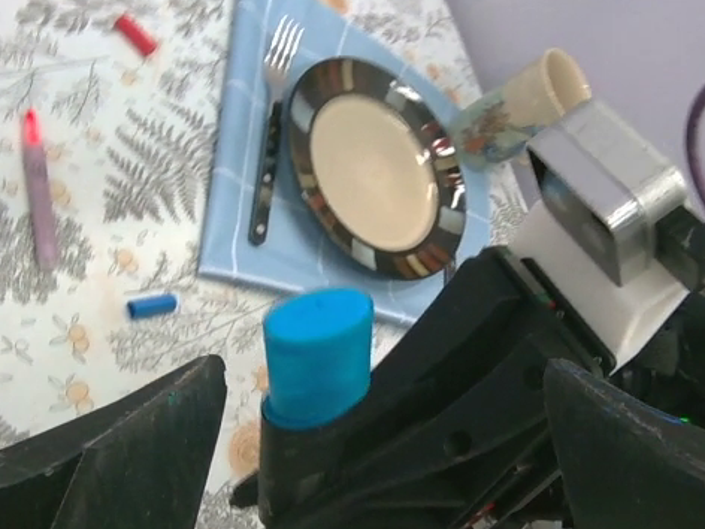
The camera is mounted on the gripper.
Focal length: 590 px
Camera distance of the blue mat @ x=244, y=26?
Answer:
52.2cm
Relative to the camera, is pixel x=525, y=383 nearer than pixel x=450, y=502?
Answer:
yes
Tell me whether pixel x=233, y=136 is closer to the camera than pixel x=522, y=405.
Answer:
no
